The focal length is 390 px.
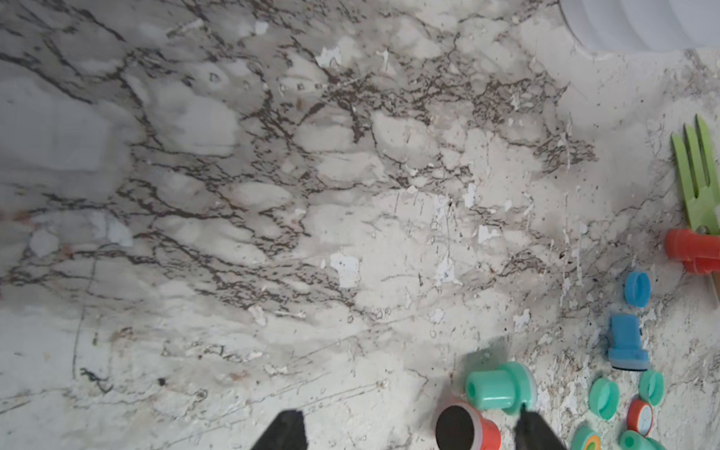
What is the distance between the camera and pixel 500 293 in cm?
22.9

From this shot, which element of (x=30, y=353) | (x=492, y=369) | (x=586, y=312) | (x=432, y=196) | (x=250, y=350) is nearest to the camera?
(x=30, y=353)

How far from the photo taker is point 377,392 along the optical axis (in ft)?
0.644

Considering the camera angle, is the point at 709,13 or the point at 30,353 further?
the point at 709,13

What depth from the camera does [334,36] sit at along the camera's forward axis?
17.6cm

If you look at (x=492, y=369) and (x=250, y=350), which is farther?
(x=492, y=369)

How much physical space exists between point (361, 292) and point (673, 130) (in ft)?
1.048

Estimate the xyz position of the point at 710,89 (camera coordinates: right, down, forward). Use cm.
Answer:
(34.4, -12.4, 34.4)

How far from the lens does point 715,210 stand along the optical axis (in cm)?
35.9

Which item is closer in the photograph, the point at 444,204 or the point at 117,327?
the point at 117,327

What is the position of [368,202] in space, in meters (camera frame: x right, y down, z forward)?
(0.005, -0.011, 0.188)

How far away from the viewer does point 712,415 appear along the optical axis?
14.66 inches

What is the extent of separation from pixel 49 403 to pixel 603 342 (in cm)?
31.2

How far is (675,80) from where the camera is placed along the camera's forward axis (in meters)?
0.312

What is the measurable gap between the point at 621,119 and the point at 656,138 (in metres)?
0.055

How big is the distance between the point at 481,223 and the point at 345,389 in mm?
109

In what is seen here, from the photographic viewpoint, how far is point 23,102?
0.134 m

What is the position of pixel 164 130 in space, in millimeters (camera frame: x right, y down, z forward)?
(-70, -33, 151)

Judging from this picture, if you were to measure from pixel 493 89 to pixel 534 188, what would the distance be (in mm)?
64

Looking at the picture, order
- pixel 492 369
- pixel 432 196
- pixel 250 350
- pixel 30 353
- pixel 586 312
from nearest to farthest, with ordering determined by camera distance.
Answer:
pixel 30 353
pixel 250 350
pixel 432 196
pixel 492 369
pixel 586 312

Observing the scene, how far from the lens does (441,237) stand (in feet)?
0.683

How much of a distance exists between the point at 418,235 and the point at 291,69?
0.095 m

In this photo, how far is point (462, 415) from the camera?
20.0 cm
